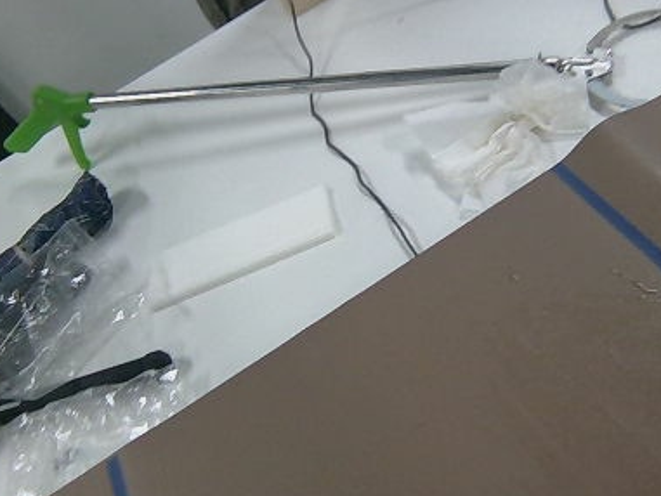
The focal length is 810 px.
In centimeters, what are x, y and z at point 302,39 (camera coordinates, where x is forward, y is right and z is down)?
(108.0, -3.6, -27.8)

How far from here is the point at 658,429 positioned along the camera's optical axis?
1.467 feet

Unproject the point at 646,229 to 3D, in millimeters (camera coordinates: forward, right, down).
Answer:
(532, 215, -12)

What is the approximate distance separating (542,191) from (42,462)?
51.9cm

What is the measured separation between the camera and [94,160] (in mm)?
1096

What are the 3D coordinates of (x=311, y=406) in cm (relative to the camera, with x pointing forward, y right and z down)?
(56.3, -1.3, 11.0)

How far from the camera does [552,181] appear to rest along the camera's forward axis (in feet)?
1.952

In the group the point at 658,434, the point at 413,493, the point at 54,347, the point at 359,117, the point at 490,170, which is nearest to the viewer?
the point at 658,434

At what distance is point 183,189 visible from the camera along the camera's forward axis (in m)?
0.972

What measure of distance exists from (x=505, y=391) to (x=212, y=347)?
14.15 inches

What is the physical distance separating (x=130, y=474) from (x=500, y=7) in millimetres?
662

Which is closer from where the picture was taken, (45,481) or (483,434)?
(483,434)

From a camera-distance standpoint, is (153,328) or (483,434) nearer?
(483,434)

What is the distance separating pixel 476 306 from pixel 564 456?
0.130 m

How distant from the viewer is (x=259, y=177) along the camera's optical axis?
0.926m

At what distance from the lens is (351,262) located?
78.0cm

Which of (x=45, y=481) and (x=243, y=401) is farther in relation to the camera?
(x=45, y=481)

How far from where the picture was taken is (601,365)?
0.487m

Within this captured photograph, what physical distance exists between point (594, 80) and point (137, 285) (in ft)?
1.714

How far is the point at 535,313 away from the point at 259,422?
20.6 cm

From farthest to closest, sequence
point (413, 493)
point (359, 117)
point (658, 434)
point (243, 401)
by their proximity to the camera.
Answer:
point (359, 117), point (243, 401), point (413, 493), point (658, 434)

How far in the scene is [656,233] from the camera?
0.527m

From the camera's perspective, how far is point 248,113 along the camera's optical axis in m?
1.016
